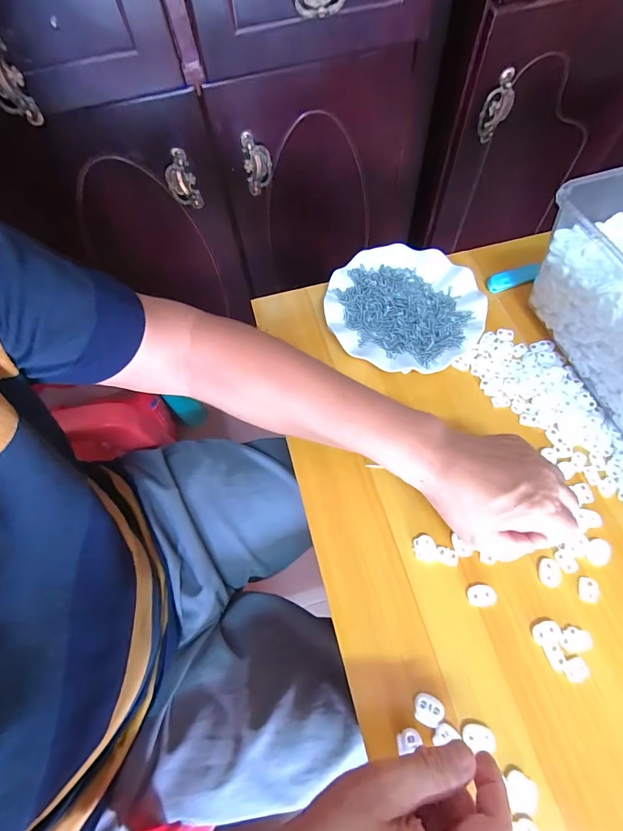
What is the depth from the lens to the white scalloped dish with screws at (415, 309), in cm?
46.8
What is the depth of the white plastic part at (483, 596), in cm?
34.0
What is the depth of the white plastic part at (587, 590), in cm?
33.7
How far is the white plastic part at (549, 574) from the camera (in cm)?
34.6
